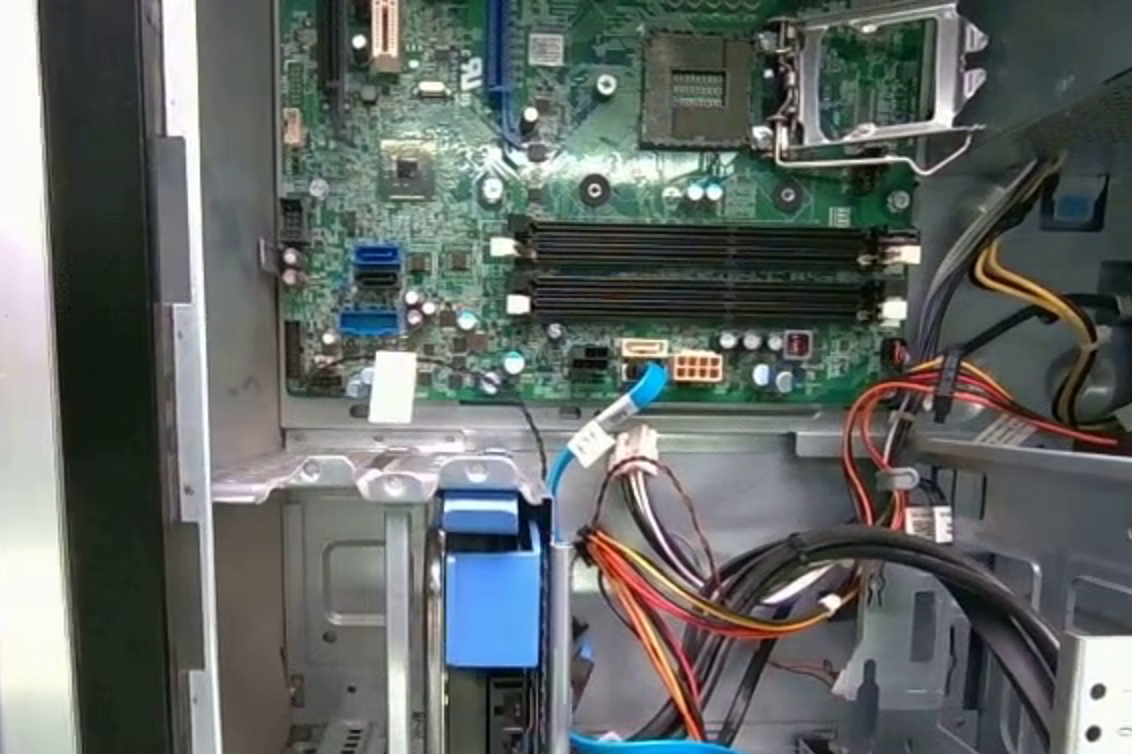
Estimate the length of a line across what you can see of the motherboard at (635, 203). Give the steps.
Actual span ≈ 24.0 cm
Endpoints: (281, 203), (911, 203)
Span in the image = 911 - 281 = 630 px
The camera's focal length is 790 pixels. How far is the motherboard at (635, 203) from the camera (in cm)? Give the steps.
Depth = focal length × actual span / span in the image = 790 × 24.0 / 630 = 30.1 cm
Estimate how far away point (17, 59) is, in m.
0.30
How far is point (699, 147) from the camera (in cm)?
29.9
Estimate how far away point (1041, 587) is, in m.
0.23
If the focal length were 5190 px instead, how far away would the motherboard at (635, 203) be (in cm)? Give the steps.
Depth = focal length × actual span / span in the image = 5190 × 24.0 / 630 = 197.7 cm
